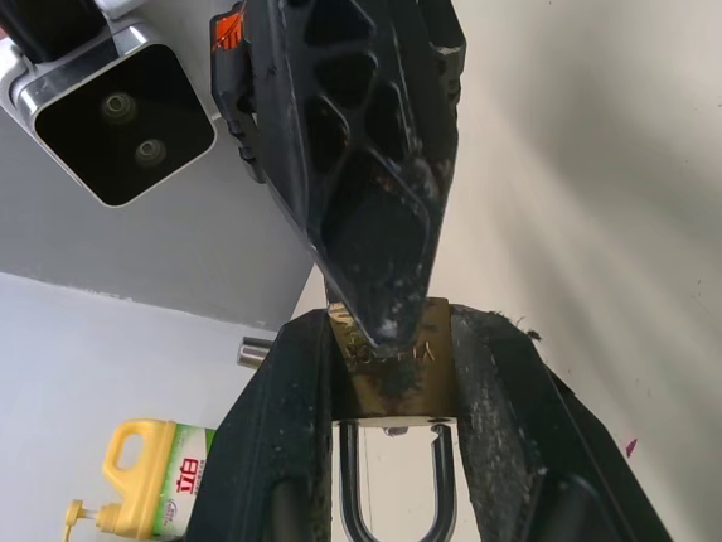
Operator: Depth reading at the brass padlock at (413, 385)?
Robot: The brass padlock at (413, 385) sits about 3.4 inches away.
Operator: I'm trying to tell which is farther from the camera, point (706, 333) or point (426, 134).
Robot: Point (706, 333) is further away.
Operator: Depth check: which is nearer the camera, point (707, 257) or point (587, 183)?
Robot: Point (707, 257), I think.
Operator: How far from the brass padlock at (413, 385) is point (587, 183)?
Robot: Around 6.4 inches, point to point.
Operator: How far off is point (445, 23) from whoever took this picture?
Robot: About 3.6 inches from the camera.
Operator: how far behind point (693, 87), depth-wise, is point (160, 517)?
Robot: It's 12.7 inches farther away.
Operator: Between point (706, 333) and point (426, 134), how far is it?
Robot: About 4.9 inches.
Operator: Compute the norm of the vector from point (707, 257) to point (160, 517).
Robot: It comes to 20.9 inches.
